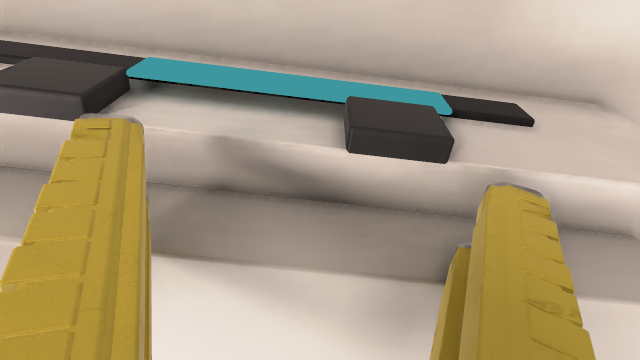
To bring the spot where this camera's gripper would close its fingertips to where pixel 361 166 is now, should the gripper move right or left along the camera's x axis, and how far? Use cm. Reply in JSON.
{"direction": "right", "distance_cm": 2.3}

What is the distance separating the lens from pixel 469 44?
0.909 ft

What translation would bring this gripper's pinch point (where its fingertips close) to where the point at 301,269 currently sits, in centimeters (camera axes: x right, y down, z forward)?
(-0.5, 2.9, 0.6)

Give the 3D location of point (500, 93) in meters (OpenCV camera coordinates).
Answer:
(0.138, -0.066, 0.290)

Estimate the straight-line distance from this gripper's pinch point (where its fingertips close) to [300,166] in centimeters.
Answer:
4.1

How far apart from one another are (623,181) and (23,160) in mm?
296

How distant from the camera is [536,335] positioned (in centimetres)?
7.8

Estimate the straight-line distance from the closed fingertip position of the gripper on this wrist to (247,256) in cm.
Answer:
3.7

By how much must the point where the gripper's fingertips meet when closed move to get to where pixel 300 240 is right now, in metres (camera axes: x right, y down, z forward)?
(-0.006, 0.020, 0.020)

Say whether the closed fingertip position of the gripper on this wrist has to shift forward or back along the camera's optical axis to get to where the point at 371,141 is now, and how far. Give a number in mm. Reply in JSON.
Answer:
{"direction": "forward", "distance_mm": 30}

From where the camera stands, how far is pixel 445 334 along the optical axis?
0.372 ft

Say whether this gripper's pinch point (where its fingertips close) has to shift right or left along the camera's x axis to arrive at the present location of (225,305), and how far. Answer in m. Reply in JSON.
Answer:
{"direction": "left", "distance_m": 0.038}

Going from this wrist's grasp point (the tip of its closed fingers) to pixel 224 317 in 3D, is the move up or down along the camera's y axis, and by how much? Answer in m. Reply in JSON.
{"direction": "down", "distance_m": 0.055}

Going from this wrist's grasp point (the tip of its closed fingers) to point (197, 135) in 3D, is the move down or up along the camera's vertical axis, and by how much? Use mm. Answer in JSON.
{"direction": "up", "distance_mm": 28}

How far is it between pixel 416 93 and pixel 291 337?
15.2 centimetres

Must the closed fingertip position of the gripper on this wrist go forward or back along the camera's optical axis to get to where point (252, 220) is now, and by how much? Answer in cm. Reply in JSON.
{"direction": "forward", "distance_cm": 2.8}

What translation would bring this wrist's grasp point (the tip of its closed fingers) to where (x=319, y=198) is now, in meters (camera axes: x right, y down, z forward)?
(0.003, 0.003, 0.048)

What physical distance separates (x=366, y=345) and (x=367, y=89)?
138mm

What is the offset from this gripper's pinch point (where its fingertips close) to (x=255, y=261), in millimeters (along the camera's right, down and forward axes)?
(-23, 26, 6)

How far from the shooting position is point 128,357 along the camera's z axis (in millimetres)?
61
